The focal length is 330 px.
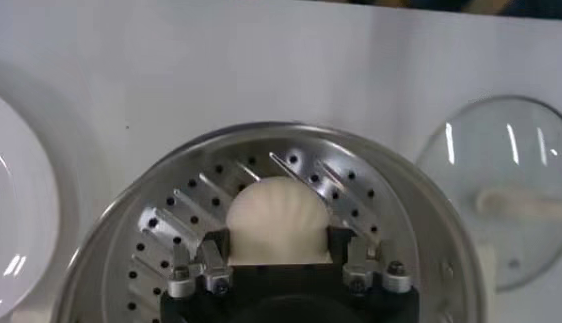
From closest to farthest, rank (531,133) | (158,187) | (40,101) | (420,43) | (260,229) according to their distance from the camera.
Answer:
1. (260,229)
2. (158,187)
3. (40,101)
4. (420,43)
5. (531,133)

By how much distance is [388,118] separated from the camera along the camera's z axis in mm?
445

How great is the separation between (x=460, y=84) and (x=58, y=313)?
511 mm

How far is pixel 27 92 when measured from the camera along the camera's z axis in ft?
1.198

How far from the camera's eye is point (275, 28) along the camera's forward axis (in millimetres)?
404

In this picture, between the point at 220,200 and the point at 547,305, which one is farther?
the point at 547,305

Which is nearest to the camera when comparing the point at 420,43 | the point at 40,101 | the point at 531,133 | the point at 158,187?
the point at 158,187

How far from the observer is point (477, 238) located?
493 mm

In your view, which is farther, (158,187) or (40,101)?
(40,101)

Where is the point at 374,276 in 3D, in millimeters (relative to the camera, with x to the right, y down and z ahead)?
(44, 55, 157)

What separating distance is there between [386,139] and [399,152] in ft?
0.088

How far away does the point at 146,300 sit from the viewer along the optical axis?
0.273 meters

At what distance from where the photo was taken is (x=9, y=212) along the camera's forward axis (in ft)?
1.215

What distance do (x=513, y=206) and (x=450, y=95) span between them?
0.199m

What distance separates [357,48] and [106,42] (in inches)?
11.94

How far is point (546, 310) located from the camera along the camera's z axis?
530mm

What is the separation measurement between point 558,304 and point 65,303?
0.683 metres

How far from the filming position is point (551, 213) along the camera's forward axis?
51.0 centimetres

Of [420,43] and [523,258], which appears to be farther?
[523,258]

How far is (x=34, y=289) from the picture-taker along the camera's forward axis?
0.392m

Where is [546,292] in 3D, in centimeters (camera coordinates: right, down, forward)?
(41.9, 20.7, 52.6)

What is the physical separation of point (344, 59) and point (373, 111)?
78mm

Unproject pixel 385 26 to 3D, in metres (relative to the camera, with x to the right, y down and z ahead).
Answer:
(0.134, -0.173, 0.427)
